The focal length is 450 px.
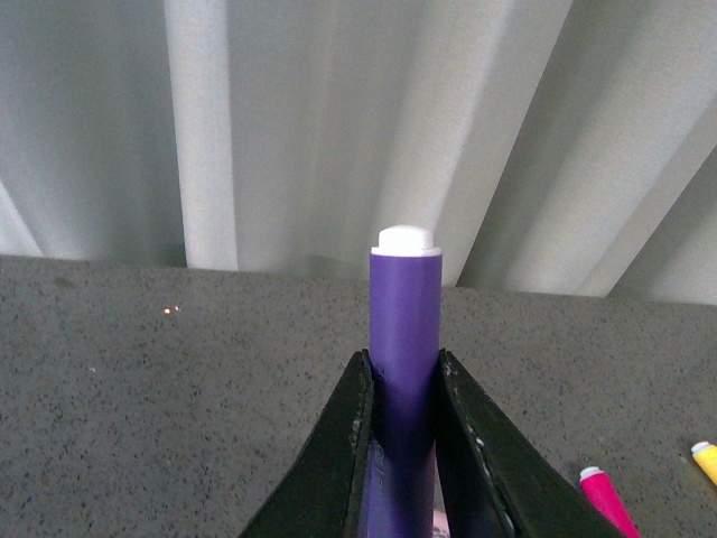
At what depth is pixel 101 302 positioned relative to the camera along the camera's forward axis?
0.317m

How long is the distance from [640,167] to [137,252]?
1.319ft

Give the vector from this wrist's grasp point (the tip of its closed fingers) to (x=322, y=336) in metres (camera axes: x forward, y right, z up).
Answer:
(0.226, -0.035, -0.023)

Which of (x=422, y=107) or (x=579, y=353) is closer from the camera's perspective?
(x=422, y=107)

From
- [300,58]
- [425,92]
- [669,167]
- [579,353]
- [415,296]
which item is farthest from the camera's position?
[579,353]

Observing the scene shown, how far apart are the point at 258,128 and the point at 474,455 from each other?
0.265m

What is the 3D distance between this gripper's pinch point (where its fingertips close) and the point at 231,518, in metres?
0.172

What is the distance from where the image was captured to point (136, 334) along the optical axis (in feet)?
0.985

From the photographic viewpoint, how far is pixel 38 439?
0.771ft

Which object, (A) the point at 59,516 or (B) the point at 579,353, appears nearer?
(A) the point at 59,516

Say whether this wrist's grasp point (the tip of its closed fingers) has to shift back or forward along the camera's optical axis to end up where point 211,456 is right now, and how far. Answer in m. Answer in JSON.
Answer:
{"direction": "forward", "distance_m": 0.142}

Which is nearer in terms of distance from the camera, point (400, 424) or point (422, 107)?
point (400, 424)

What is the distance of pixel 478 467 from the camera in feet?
0.215

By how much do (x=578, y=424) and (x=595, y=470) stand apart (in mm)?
44

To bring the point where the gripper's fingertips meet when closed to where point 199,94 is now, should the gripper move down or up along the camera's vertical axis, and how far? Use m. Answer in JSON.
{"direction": "up", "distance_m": 0.129}

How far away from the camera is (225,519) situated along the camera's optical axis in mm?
221

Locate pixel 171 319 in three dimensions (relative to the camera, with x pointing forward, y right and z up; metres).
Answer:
(0.315, -0.132, -0.031)

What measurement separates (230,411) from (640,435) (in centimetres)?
27.8

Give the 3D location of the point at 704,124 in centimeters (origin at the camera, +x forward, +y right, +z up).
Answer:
(30.6, 23.9, 10.4)

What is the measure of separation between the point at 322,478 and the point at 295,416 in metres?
0.219

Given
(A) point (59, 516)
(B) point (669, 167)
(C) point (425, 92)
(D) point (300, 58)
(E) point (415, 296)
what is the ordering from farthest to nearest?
(B) point (669, 167) → (C) point (425, 92) → (D) point (300, 58) → (A) point (59, 516) → (E) point (415, 296)

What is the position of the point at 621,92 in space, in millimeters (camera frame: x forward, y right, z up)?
(304, 181, 126)

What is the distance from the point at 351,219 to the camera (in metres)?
0.396

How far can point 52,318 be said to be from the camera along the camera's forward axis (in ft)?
0.979

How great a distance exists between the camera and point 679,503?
27.3 centimetres

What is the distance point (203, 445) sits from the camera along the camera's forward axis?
24.8cm

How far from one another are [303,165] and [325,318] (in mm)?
117
